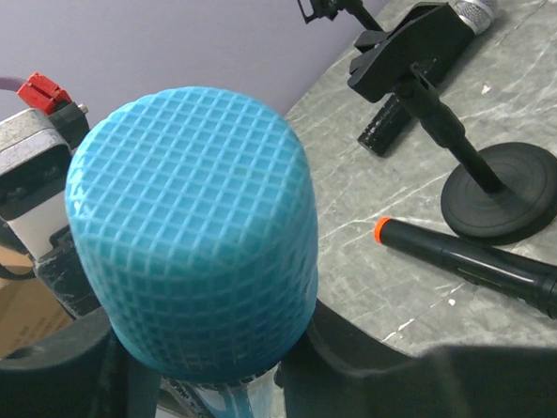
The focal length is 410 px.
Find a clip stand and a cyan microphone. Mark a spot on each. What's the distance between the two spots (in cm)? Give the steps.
Clip stand: pixel (506, 185), depth: about 38.4 cm
Cyan microphone: pixel (192, 213), depth: about 6.2 cm
Difference in the image plane: about 26.3 cm
Depth difference = 38.4 - 6.2 = 32.2 cm
Total distance = sqrt(difference in the image plane^2 + depth difference^2) = sqrt(26.3^2 + 32.2^2) = 41.6 cm
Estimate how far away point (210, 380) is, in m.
0.080
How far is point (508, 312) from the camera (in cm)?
35.1
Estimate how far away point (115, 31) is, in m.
0.698
